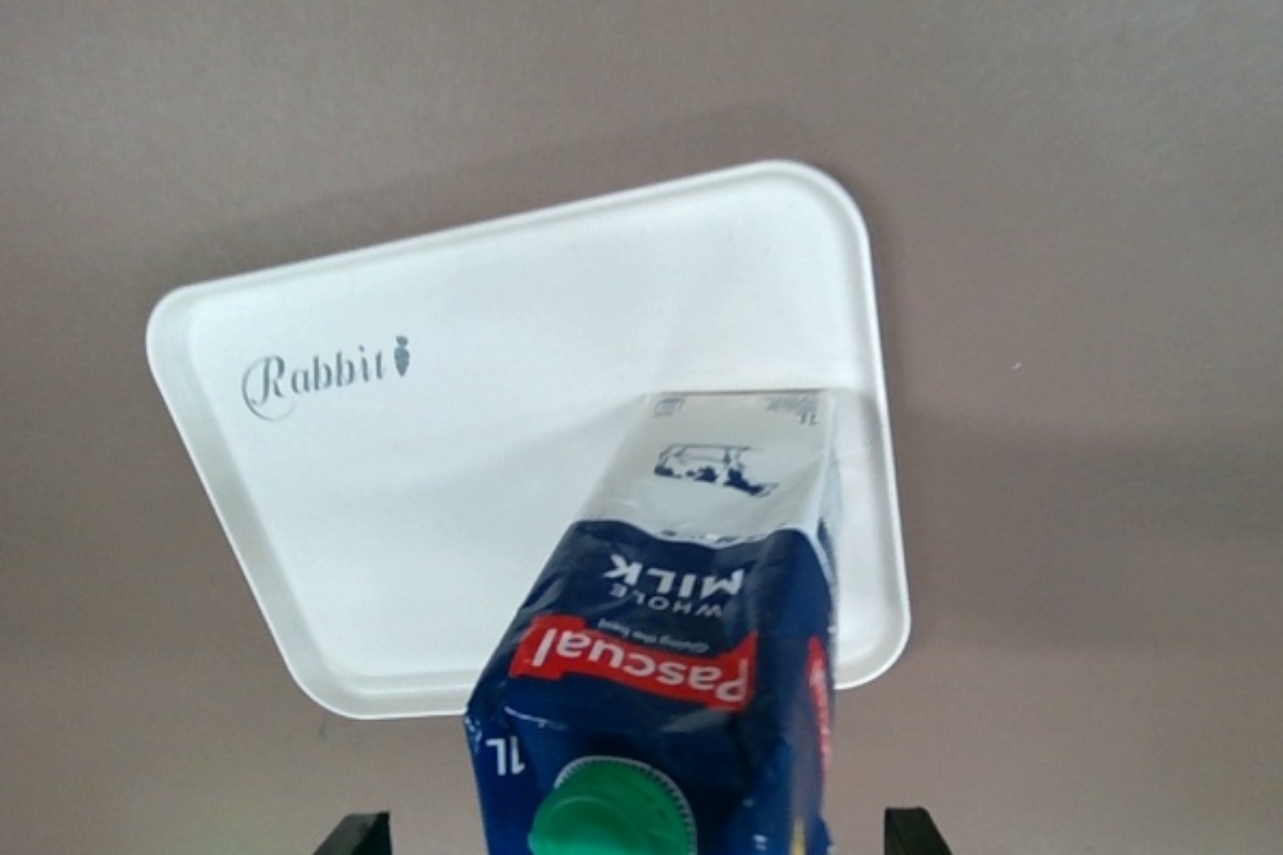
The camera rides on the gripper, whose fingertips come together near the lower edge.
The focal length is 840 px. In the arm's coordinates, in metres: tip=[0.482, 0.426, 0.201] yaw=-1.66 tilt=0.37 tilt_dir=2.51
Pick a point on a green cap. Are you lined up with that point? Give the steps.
Green cap: at (614, 849)
Spot straight below the gripper: (639, 823)
Offset right in the picture ≈ -0.002 m
Offset up in the picture ≈ 0.006 m (measured parallel to the ground, though from here the point appears below the landing spot)
Picture right, in the arm's axes = (cos(yaw), sin(yaw)) = (cos(-1.66), sin(-1.66)) = (-0.089, -0.996)
Picture up, in the arm's axes = (-sin(yaw), cos(yaw)) = (0.996, -0.089)
Move = offset right × picture right + offset up × picture up = -0.002 × (-0.089, -0.996) + 0.006 × (0.996, -0.089) = (0.006, 0.001) m
Goal = tip + move = (0.482, 0.426) + (0.006, 0.001) = (0.488, 0.427) m
Distance to move = √(0.006² + 0.001²) = 0.006 m
Lined up (within 0.02 m)? 0.006 < 0.02, so yes
